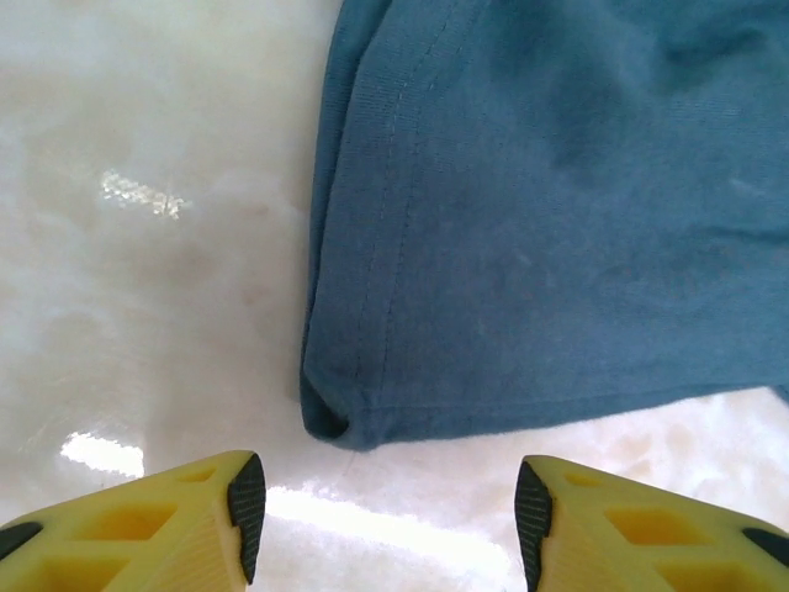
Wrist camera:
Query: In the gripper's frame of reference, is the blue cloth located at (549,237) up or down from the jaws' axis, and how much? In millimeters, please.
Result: It's 33 millimeters up in the gripper's frame.
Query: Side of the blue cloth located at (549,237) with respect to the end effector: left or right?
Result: For the blue cloth located at (549,237), it's right.
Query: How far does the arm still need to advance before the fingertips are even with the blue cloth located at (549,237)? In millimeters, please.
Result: Still 47 millimeters.
